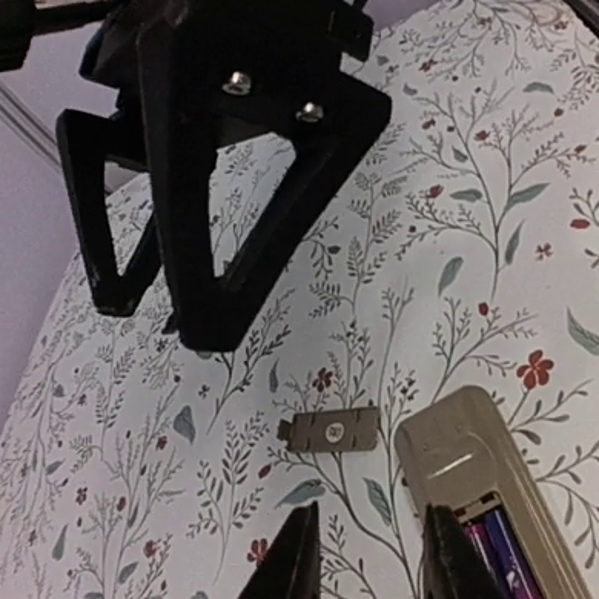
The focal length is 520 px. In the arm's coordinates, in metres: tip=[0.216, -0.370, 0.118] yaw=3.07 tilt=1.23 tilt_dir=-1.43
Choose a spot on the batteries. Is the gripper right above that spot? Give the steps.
Batteries: at (506, 558)
Where the gripper would land: (516, 572)
Offset right in the picture: about -0.003 m
Offset up in the picture: about 0.006 m
Picture right, in the arm's axes = (cos(yaw), sin(yaw)) = (cos(3.07), sin(3.07)) = (-0.997, 0.072)
Picture up, in the arm's axes = (-sin(yaw), cos(yaw)) = (-0.072, -0.997)
Move = offset right * picture right + offset up * picture up = -0.003 * (-0.997, 0.072) + 0.006 * (-0.072, -0.997) = (0.003, -0.006) m
New position = tip + move = (0.216, -0.370) + (0.003, -0.006) = (0.219, -0.376) m
Length of the move = sqrt(0.003^2 + (-0.006)^2) = 0.007 m
Lined up (within 0.02 m)? 0.007 < 0.02, so yes
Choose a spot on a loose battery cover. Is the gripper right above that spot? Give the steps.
Loose battery cover: at (332, 432)
Where the gripper would land: (516, 572)
Offset right in the picture: about -0.095 m
Offset up in the picture: about 0.084 m
Picture right, in the arm's axes = (cos(yaw), sin(yaw)) = (cos(3.07), sin(3.07)) = (-0.997, 0.072)
Picture up, in the arm's axes = (-sin(yaw), cos(yaw)) = (-0.072, -0.997)
Move = offset right * picture right + offset up * picture up = -0.095 * (-0.997, 0.072) + 0.084 * (-0.072, -0.997) = (0.089, -0.091) m
New position = tip + move = (0.216, -0.370) + (0.089, -0.091) = (0.305, -0.461) m
Length of the move = sqrt(0.089^2 + (-0.091)^2) = 0.127 m
Lined up (within 0.02 m)? 0.127 >= 0.02, so no
